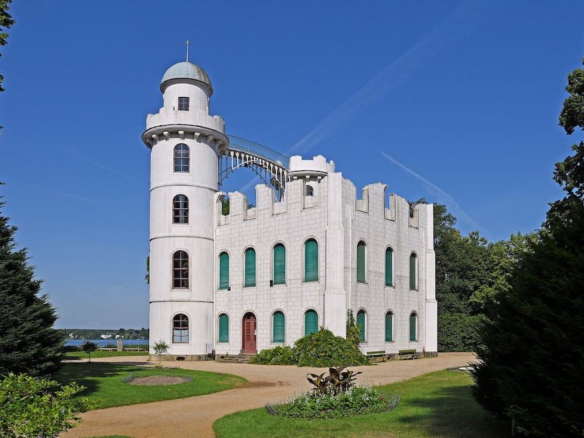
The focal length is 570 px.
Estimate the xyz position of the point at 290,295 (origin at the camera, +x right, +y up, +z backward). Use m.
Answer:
(-0.07, -4.31, -32.19)

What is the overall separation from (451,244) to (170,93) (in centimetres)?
2665

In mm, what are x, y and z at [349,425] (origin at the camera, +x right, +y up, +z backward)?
(1099, -3987, -10964)

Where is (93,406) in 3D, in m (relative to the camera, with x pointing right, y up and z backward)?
(-3.19, -3.02, -9.21)

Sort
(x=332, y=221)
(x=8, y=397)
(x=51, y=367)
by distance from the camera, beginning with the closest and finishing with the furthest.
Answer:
1. (x=8, y=397)
2. (x=51, y=367)
3. (x=332, y=221)

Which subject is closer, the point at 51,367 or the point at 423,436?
the point at 423,436

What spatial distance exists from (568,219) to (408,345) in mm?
26313

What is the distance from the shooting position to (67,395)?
7.74 metres

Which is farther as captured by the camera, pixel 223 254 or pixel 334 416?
pixel 223 254

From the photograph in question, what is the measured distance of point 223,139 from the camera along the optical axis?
123 feet

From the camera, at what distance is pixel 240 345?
34.8 metres

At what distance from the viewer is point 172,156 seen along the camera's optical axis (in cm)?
3610

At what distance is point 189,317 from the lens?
35393 millimetres

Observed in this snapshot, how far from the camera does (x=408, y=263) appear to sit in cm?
3588

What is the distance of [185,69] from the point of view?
3709 cm

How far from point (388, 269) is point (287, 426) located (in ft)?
78.4

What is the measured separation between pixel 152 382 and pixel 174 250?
1604 centimetres

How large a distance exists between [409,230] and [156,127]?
17240mm

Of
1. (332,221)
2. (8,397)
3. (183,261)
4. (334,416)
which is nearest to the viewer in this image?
(8,397)

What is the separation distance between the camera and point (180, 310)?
116 feet

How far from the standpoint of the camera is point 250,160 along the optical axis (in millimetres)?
41727

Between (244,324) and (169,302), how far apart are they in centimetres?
491

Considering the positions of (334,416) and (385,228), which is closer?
(334,416)
